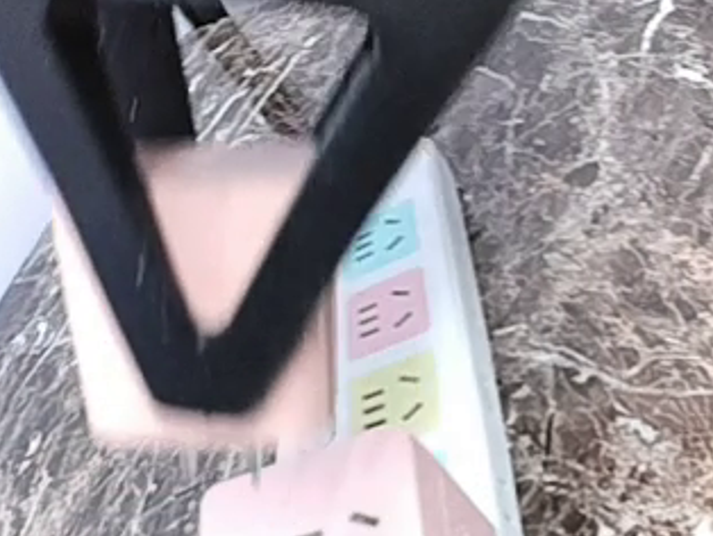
is the camera less than 170 mm away from the surface at column 593, row 116
=> no
If I'm looking through this camera, how far away is the surface at column 30, row 518?
=> approximately 378 mm
Along the optical axis, what's the offset from the surface at column 359, row 171 to the surface at column 566, row 151?
=> approximately 262 mm
dist the surface at column 30, row 518 to the surface at column 668, row 484?
=> approximately 322 mm
